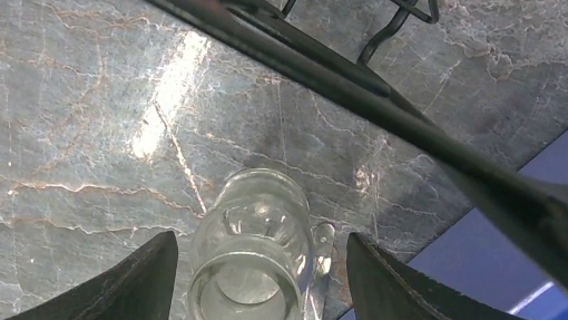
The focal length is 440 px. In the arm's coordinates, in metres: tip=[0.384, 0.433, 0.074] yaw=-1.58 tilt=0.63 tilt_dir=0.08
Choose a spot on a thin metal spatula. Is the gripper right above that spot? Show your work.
Thin metal spatula: pixel (312, 313)
Spot straight below the gripper: (270, 196)
Gap right in the picture ~ 0.022 m
Gap up in the picture ~ -0.062 m
Picture right, in the arm's axes = (cos(yaw), sin(yaw)) = (cos(-1.58), sin(-1.58)) = (-0.009, -1.000)
Picture up, in the arm's axes = (-sin(yaw), cos(yaw)) = (1.000, -0.009)
Move = gap right * picture right + gap up * picture up = 0.022 * (-0.009, -1.000) + (-0.062) * (1.000, -0.009) = (-0.062, -0.021) m
Goal = tip + move = (0.384, 0.433) + (-0.062, -0.021) = (0.322, 0.412) m
Distance to move = sqrt((-0.062)**2 + (-0.021)**2) = 0.065 m
Lined up (within 0.02 m)? 0.065 >= 0.02, so no
